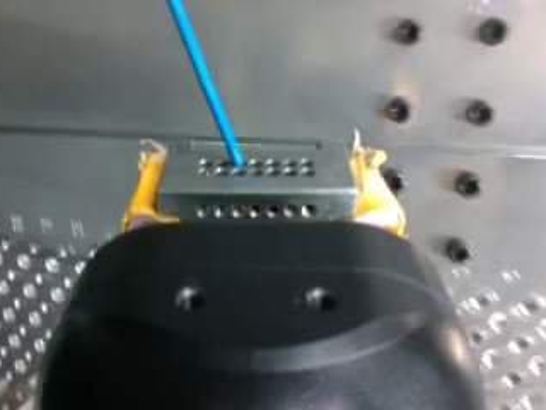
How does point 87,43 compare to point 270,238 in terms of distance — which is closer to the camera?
point 270,238

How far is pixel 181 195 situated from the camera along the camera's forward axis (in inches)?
4.69

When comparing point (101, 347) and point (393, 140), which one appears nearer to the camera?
point (101, 347)

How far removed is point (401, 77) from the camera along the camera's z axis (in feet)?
0.702

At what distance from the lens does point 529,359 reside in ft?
0.801

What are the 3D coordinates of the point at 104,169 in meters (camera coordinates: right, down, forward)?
(-0.088, -0.018, 0.263)

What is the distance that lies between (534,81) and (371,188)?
114 mm

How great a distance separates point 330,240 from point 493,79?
152 mm

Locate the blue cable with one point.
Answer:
(209,81)

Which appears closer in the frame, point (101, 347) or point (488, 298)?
point (101, 347)

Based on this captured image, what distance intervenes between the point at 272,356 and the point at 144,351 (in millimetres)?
18

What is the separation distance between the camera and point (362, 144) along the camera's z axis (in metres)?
0.227

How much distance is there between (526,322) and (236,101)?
164mm

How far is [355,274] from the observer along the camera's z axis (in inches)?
3.13

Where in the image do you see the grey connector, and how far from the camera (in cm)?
[255, 193], 11.9 cm

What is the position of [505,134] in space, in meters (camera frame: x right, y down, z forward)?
(0.093, -0.028, 0.213)

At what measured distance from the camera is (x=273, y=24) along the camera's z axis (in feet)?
0.715

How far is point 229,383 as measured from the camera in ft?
0.212

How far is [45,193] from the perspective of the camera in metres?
0.277
